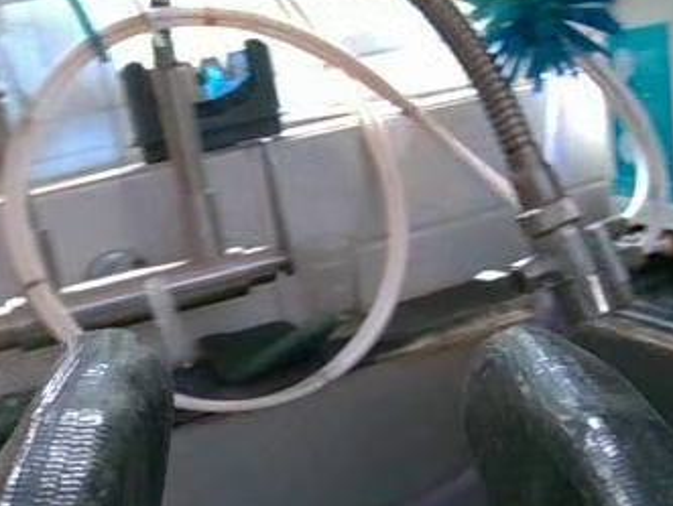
distance from camera to the spot at (476, 383)? Measure in cm.
=> 11 cm
How far does the coiled faucet seen at (423, 3) lie from the point of view of this shot? Measure in cm.
=> 35 cm
Which is farther from the spot the photo was taken from, the spot at (476, 82) or the spot at (316, 143)?
=> the spot at (316, 143)
If you stretched a string from the spot at (39, 291) straight to the spot at (476, 383), how long would it be? Measure in cm.
=> 35 cm
What's the camera depth reading for the spot at (562, 53)? Measure in cm.
=> 37 cm
